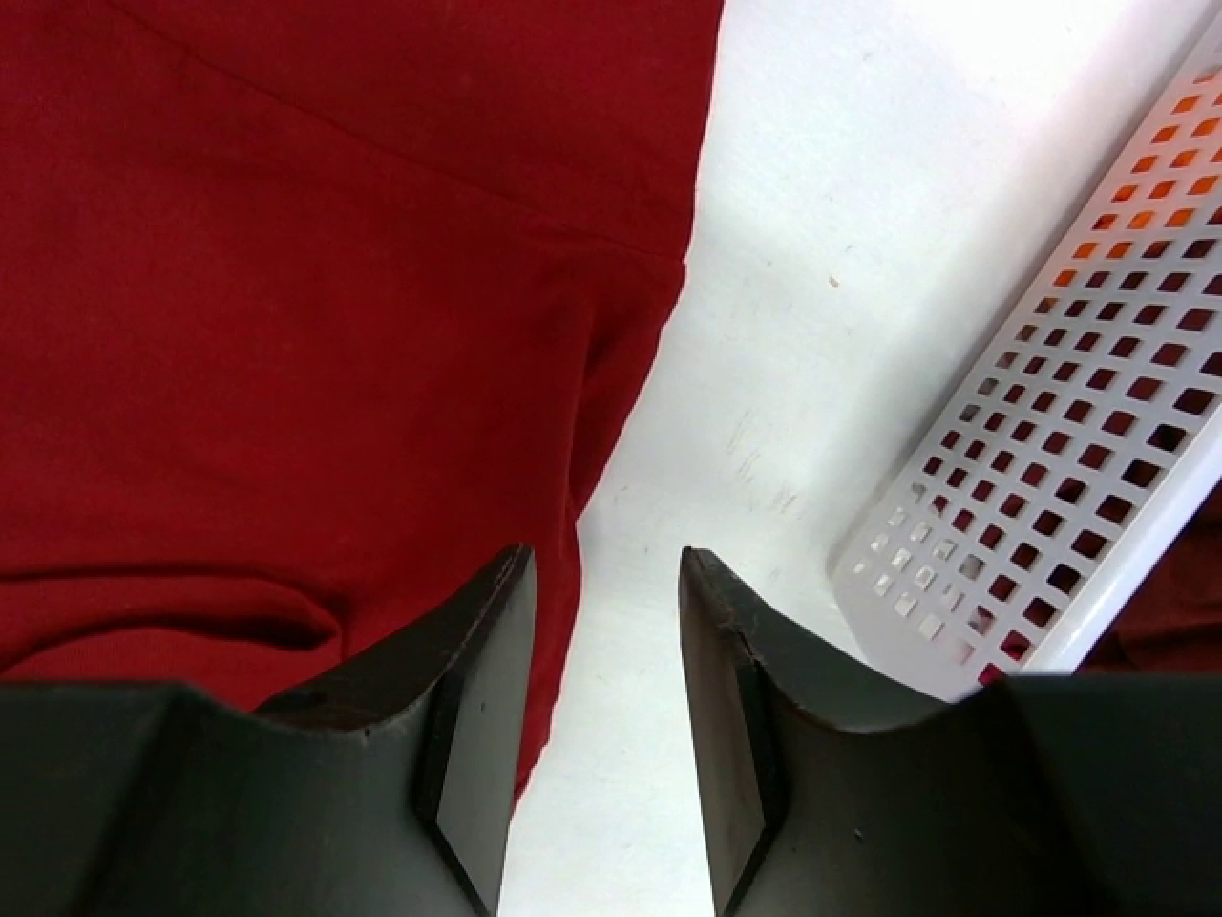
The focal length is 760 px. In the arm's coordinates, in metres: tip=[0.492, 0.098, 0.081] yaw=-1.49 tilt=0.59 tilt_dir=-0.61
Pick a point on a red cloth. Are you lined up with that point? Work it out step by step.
Red cloth: at (340, 258)
Where the gripper would land: (511, 442)
Gap right in the image: about -0.037 m
Gap up in the image: about 0.051 m
Image right, in the arm's axes = (cos(yaw), sin(yaw)) = (cos(-1.49), sin(-1.49)) = (0.081, -0.997)
Image up, in the arm's axes = (-sin(yaw), cos(yaw)) = (0.997, 0.081)
Move = gap right * image right + gap up * image up = -0.037 * (0.081, -0.997) + 0.051 * (0.997, 0.081) = (0.048, 0.041) m
New position = tip + move = (0.492, 0.098) + (0.048, 0.041) = (0.540, 0.139) m
Length of the move = sqrt(0.048^2 + 0.041^2) = 0.063 m
Lined up (within 0.02 m)? 0.063 >= 0.02, so no
